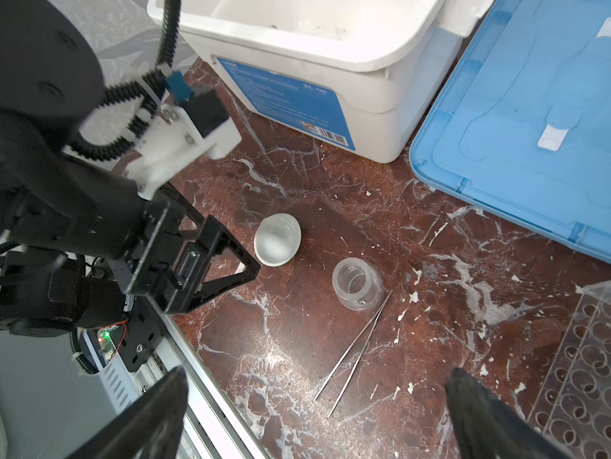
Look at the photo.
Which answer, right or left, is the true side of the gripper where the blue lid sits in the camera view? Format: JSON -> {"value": "right"}
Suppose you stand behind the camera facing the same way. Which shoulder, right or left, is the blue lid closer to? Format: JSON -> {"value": "right"}
